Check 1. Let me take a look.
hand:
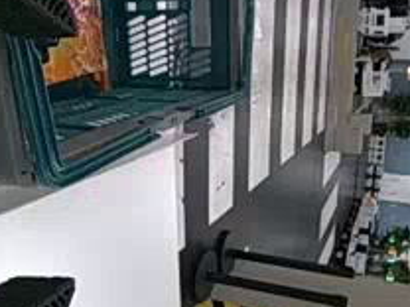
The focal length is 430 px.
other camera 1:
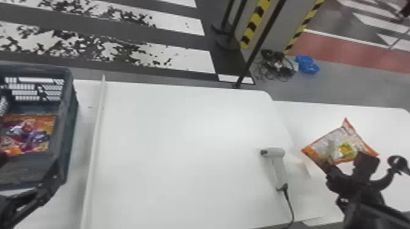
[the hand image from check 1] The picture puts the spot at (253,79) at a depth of 322 cm.
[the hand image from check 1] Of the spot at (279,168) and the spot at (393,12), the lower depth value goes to the spot at (279,168).
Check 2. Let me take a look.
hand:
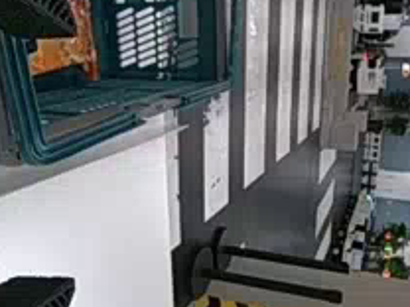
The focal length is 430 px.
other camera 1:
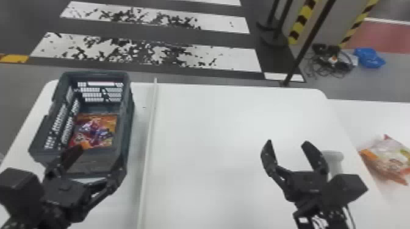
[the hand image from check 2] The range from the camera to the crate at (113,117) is 29 cm.
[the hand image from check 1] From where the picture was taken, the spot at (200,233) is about 261 cm away.
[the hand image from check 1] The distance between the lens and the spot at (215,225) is 284 cm.
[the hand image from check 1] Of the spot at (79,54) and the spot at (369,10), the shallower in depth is the spot at (79,54).
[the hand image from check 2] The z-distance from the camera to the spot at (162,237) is 68 cm.
